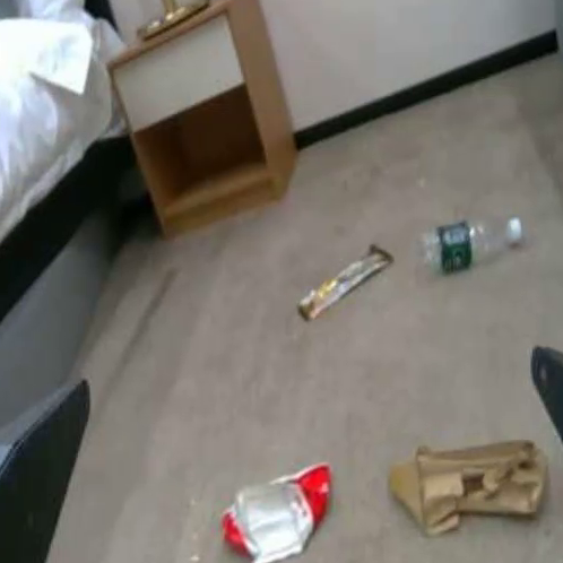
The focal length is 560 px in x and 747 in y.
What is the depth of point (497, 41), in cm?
164.9
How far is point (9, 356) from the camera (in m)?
1.161
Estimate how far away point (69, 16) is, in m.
1.654
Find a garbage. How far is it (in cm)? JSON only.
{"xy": [269, 523], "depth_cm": 73.5}
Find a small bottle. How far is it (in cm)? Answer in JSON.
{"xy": [455, 247], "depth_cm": 100.2}
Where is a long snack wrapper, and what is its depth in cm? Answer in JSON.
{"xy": [334, 289], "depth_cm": 114.4}
